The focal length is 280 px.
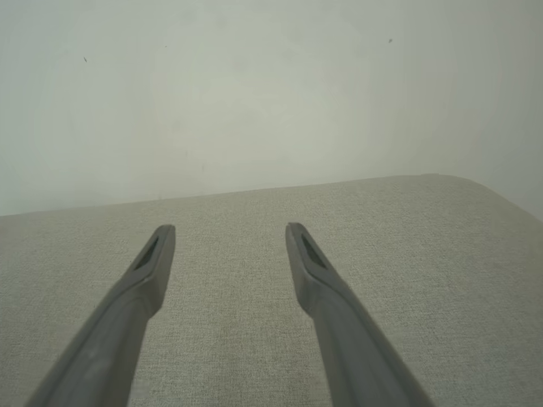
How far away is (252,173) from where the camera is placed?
2.110 feet

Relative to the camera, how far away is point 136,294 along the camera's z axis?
0.07 m

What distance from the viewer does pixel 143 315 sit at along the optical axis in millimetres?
74

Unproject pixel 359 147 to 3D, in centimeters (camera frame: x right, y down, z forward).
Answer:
(19.0, -12.0, 63.3)

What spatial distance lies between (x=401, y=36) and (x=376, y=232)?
41.3 cm

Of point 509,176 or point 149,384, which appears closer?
point 149,384

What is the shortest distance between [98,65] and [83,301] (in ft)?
1.59

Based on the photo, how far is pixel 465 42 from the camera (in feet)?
1.83

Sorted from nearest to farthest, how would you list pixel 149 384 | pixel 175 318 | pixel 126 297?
pixel 126 297, pixel 149 384, pixel 175 318

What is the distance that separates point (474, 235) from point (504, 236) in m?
0.03

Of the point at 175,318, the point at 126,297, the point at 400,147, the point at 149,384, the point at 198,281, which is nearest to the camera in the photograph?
the point at 126,297

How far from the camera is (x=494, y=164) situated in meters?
0.67

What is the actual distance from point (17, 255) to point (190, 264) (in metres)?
0.26

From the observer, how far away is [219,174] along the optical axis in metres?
0.64

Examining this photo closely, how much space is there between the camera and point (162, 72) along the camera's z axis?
541 mm

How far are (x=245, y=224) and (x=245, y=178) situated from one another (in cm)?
29.0

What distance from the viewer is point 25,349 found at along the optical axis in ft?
0.70

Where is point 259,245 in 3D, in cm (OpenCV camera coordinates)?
(-1.4, 5.1, 32.8)

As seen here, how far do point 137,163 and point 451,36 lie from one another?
0.68 m

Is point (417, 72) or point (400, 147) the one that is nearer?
point (417, 72)

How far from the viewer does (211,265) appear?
300 mm

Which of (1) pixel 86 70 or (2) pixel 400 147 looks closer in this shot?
(1) pixel 86 70

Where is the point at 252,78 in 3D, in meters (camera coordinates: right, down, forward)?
(-0.038, -0.246, 0.559)
